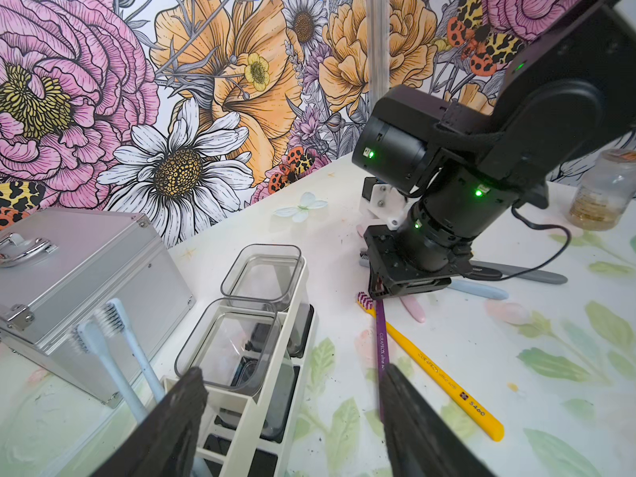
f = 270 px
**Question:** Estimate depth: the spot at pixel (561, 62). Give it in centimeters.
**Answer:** About 14.8 centimeters.

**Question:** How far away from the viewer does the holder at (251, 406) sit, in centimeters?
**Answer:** About 18.3 centimeters.

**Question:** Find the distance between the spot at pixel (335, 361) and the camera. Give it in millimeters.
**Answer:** About 317 millimeters.

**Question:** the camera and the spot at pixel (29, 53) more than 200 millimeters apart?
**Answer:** Yes.

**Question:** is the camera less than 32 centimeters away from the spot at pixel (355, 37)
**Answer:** No.

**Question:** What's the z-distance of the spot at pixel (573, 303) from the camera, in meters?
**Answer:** About 0.336 meters.

